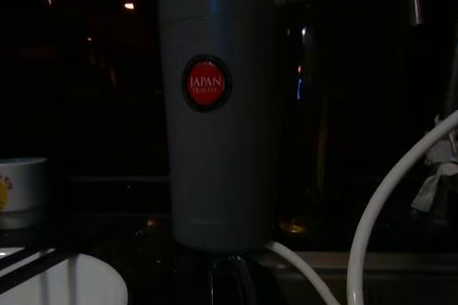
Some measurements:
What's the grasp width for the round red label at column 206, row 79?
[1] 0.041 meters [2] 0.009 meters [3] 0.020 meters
1
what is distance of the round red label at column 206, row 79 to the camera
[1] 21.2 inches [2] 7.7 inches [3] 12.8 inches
3
